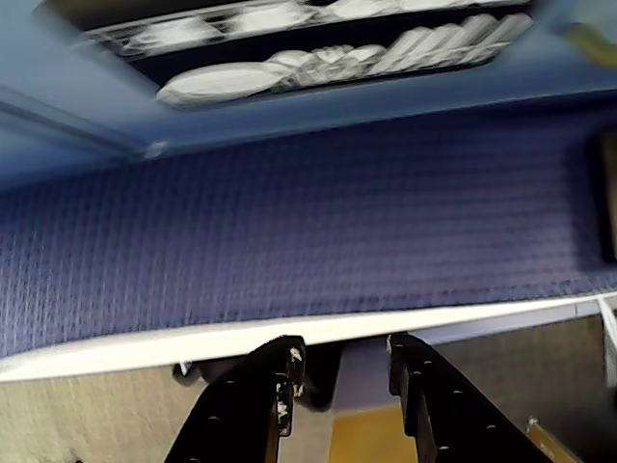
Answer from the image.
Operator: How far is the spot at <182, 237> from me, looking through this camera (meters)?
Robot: About 0.241 m.
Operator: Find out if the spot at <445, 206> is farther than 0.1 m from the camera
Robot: Yes.
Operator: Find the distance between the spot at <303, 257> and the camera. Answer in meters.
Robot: Maybe 0.241 m.
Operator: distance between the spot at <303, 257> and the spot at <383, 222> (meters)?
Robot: About 0.033 m.
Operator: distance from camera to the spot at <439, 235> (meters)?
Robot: Its depth is about 0.239 m.
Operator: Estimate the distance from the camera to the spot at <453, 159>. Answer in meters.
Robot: The spot at <453, 159> sits about 0.236 m away.
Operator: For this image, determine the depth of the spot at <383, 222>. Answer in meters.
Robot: Somewhere near 0.239 m.
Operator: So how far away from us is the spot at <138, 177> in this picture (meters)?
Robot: 0.238 m from the camera.
